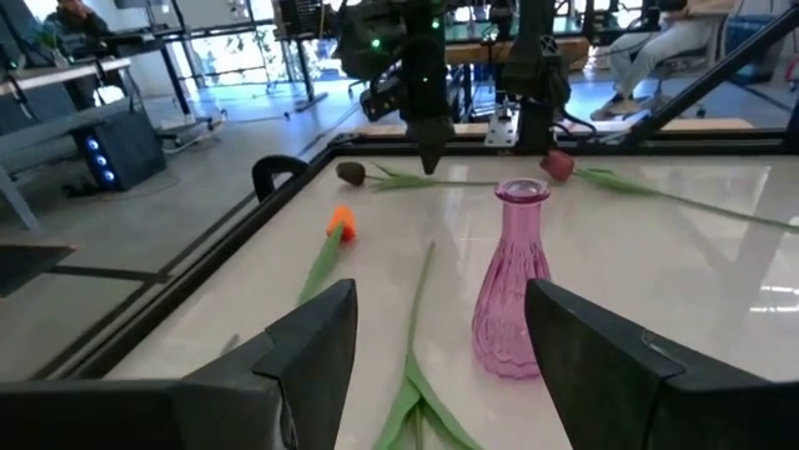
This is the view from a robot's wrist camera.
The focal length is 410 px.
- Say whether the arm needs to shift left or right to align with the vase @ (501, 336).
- right
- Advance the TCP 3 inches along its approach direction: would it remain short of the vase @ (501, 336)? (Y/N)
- Y
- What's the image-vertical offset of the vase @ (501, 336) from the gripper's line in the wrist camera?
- down 4.8 inches
